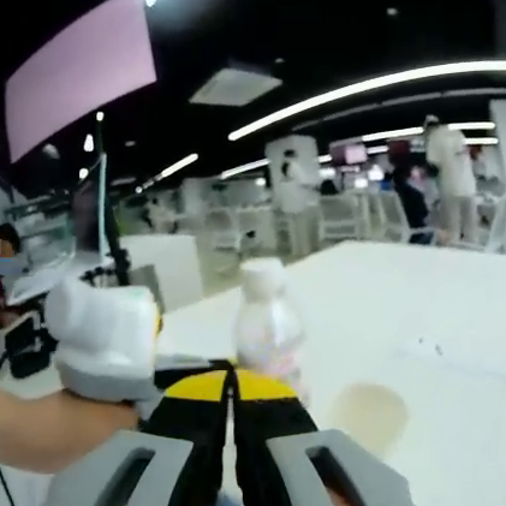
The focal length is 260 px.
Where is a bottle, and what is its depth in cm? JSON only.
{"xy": [267, 321], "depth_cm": 17.6}
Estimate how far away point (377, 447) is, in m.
0.102
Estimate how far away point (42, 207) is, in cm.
379.4
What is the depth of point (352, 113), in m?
4.160
